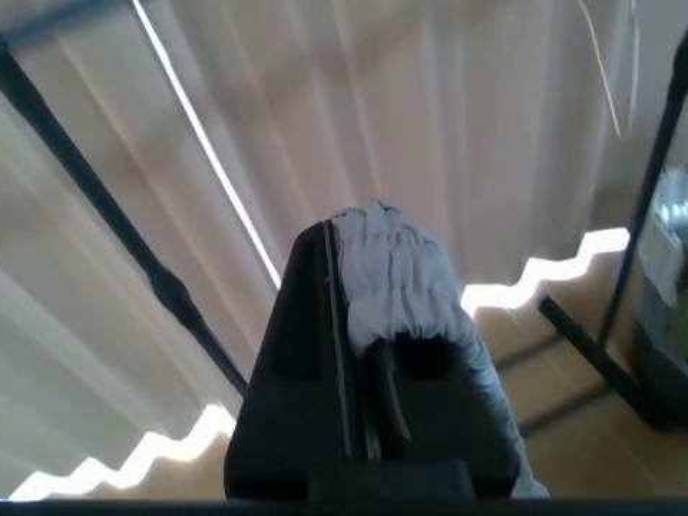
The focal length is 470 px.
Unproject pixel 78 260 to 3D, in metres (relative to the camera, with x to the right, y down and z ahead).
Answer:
(-0.469, 0.003, 0.786)

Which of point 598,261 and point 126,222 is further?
point 598,261

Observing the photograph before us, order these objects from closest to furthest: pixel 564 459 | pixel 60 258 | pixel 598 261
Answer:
pixel 60 258
pixel 564 459
pixel 598 261

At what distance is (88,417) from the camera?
1.099m

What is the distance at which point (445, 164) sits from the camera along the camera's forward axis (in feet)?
3.185

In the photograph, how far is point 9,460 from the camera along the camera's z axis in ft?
3.570

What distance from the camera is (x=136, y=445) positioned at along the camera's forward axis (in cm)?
126.1

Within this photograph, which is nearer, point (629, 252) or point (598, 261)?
point (629, 252)

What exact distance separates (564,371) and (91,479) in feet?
4.282

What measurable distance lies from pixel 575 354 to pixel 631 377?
125 mm

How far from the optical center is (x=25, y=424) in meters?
1.014

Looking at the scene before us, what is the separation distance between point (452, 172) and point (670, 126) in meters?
0.380

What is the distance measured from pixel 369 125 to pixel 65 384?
871mm

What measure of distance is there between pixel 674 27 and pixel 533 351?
2.524 feet

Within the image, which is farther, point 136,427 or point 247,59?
point 136,427

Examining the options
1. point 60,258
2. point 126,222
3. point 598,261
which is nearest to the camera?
point 126,222

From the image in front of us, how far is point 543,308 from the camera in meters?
1.313

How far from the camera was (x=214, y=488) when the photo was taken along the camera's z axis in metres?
1.192

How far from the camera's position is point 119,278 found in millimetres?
839

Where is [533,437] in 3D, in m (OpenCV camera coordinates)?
(0.438, 0.417, 1.113)

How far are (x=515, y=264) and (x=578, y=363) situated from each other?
29.0 centimetres

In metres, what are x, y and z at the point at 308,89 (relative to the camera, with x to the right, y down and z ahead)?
(-0.057, -0.272, 0.748)

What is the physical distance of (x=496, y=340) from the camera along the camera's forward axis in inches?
50.86
